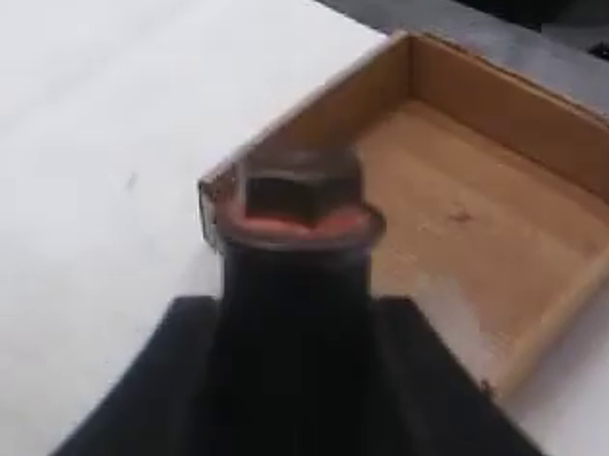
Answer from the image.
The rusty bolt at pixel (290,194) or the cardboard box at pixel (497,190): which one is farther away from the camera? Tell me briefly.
The more distant is the cardboard box.
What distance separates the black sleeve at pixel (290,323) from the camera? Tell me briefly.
Roughly 0.105 m from the viewpoint.
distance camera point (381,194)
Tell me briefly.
I'd estimate 0.463 m.
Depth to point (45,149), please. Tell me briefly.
Point (45,149) sits about 0.480 m away.
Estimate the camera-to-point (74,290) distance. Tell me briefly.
I'd say 0.421 m.
